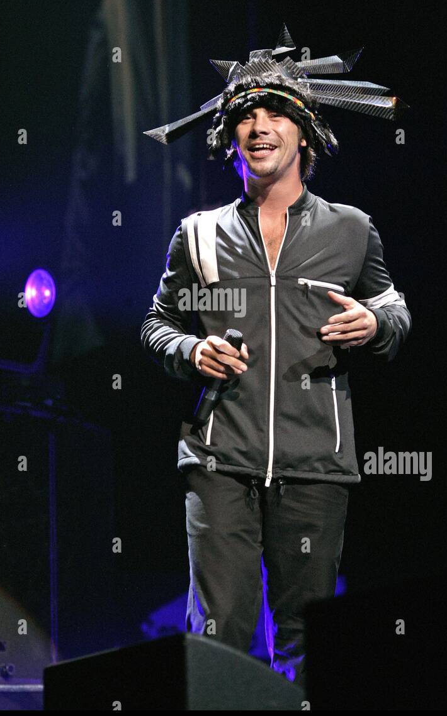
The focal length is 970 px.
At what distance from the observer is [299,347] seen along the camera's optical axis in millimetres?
3156

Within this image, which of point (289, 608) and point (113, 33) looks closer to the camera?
point (289, 608)

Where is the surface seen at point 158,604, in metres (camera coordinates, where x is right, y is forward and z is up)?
(-0.26, 3.91, -0.98)

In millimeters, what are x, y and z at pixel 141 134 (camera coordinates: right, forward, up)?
(-330, 3915, 904)

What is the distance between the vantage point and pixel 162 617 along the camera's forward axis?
391cm

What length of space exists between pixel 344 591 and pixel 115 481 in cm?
100

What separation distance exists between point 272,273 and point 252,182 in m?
0.35

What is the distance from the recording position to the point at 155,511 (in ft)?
12.9

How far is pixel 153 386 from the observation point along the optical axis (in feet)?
12.9

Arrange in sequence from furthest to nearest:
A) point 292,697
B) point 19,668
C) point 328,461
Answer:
point 19,668
point 328,461
point 292,697

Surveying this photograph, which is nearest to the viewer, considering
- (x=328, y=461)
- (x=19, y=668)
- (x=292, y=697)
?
(x=292, y=697)

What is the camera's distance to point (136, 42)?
154 inches

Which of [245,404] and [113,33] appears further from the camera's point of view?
[113,33]

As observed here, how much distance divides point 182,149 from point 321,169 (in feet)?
1.87

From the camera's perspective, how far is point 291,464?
3.07 metres

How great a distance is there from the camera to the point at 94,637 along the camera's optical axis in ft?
12.7

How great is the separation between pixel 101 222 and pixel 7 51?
32.3 inches

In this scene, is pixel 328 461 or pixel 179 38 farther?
pixel 179 38

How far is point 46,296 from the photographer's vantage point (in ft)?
12.6

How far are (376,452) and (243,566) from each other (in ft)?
2.97

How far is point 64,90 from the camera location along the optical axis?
393 centimetres

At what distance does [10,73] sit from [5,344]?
112cm

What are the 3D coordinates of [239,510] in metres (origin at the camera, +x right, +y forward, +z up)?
(0.05, 3.10, -0.48)
